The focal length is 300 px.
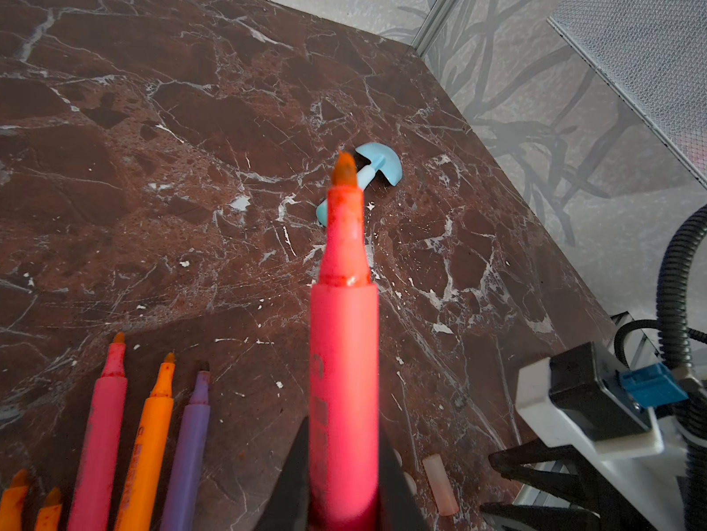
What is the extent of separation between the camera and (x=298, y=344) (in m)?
0.244

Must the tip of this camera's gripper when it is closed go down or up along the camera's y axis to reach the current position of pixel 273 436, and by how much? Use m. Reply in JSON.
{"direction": "down", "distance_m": 0.060}

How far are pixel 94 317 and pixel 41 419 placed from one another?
0.182ft

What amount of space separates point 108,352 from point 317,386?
7.52 inches

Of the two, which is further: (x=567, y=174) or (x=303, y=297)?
(x=567, y=174)

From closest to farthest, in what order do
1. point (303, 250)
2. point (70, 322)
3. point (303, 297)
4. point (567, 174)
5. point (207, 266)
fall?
1. point (70, 322)
2. point (207, 266)
3. point (303, 297)
4. point (303, 250)
5. point (567, 174)

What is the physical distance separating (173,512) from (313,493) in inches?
5.84

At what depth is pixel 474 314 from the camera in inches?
14.56

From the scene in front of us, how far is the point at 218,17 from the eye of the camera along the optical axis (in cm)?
39.7

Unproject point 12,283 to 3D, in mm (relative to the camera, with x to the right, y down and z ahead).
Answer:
(-207, 10, 173)

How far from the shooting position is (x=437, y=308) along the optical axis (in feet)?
1.121

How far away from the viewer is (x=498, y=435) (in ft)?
0.985

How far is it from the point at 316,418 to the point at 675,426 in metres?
0.179

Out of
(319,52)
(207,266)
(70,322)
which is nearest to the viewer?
(70,322)

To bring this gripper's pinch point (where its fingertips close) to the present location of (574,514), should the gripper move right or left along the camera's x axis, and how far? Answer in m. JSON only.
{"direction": "right", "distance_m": 0.129}

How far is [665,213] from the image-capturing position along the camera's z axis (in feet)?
1.731

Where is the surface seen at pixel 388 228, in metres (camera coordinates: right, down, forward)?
(0.042, -0.042, 0.366)

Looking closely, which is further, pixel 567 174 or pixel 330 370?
pixel 567 174

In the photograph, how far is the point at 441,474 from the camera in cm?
24.6

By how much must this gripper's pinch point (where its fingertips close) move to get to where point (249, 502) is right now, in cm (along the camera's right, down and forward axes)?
(-6.0, 8.7, 8.8)

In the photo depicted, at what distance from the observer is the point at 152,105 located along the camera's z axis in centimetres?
28.0

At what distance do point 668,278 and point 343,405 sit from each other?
0.525 feet

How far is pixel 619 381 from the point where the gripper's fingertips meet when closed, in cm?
13.7

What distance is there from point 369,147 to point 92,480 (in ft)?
1.259

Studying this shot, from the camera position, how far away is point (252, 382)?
0.213 m

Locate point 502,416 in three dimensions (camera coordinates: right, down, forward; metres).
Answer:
(0.154, 0.146, 0.314)

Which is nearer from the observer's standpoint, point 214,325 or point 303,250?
point 214,325
